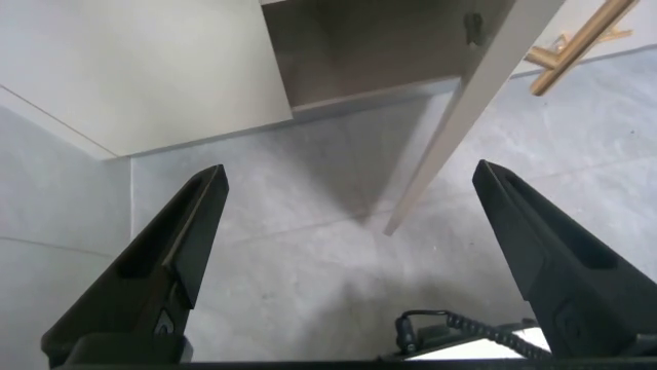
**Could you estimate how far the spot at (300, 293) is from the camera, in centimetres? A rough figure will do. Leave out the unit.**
75

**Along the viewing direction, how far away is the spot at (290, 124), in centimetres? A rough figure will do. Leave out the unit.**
88

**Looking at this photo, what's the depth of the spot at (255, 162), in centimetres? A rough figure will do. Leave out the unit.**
85

